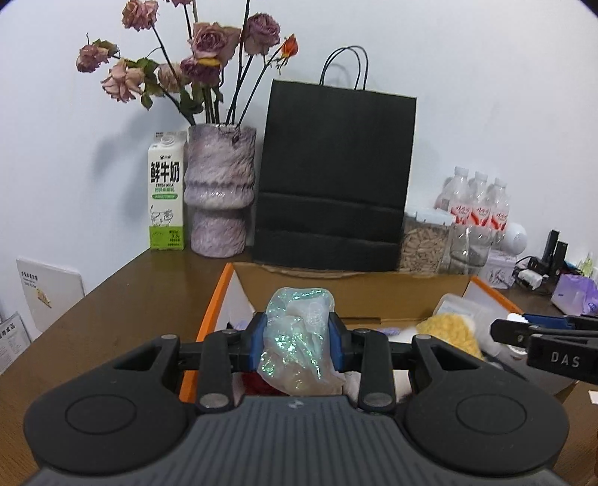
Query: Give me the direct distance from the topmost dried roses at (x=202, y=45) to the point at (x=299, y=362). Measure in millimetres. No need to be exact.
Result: The distance is about 399 mm.
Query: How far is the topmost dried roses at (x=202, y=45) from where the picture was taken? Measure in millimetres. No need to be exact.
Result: Roughly 293 mm from the viewpoint.
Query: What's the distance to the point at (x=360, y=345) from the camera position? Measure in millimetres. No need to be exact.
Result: Around 102 mm.
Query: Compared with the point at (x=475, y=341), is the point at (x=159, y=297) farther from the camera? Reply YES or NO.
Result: YES.
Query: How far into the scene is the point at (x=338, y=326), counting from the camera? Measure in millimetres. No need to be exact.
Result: It's about 122 mm away.
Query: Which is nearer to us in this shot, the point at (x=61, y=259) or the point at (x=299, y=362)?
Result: The point at (x=299, y=362) is nearer the lens.
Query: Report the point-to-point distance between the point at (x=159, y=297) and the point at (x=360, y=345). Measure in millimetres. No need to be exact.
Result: approx 329 mm
